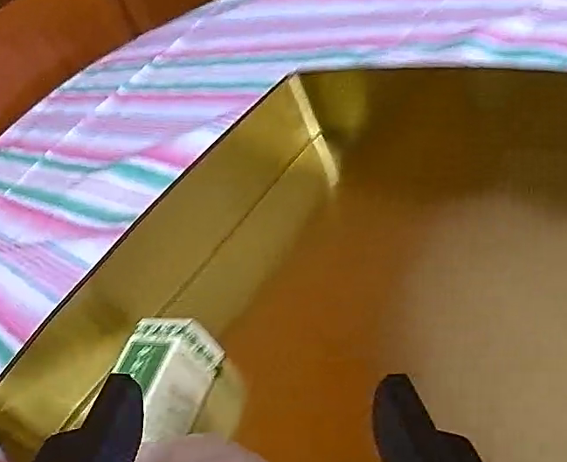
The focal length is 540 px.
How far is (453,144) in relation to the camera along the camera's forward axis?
0.30 meters

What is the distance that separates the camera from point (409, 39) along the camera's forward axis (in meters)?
0.41

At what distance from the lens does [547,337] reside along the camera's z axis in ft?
0.64

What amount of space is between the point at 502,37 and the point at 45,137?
49.8 cm

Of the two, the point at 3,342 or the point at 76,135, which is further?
the point at 76,135

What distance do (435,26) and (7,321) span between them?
0.40 m

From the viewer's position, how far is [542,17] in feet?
1.21

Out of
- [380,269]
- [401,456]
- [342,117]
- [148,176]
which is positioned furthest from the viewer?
[148,176]

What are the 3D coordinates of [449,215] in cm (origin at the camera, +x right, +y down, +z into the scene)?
(8.5, -0.8, 26.5)

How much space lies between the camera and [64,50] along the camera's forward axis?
78.6cm

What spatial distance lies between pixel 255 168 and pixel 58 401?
0.18 m

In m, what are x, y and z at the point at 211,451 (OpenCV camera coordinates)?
(-0.023, 0.073, 0.167)

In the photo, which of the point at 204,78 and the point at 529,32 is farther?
the point at 204,78

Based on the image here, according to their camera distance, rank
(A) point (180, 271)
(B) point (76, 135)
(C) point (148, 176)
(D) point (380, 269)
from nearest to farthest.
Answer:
(D) point (380, 269), (A) point (180, 271), (C) point (148, 176), (B) point (76, 135)

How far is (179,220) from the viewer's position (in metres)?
0.29

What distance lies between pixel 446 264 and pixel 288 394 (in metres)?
0.09

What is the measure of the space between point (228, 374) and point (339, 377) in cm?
5.2

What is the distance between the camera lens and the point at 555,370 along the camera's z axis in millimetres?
185

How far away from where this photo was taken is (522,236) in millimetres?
237

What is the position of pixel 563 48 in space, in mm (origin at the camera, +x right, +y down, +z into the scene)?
(201, -130, 331)

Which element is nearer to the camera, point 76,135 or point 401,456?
point 401,456

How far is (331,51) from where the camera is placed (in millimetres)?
453
